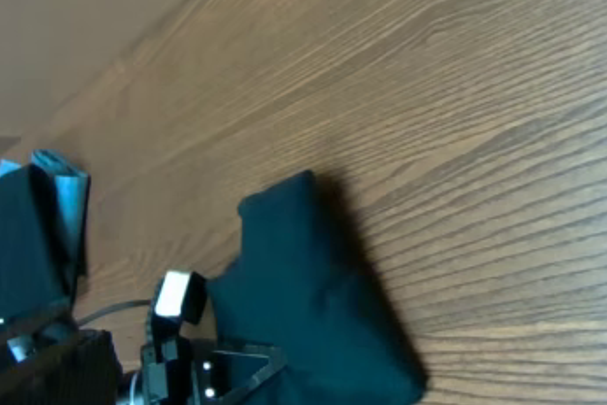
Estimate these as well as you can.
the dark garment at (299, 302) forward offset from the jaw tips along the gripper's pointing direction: 0.26 meters
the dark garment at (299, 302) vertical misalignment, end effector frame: Down 0.20 meters
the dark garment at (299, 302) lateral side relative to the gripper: Left
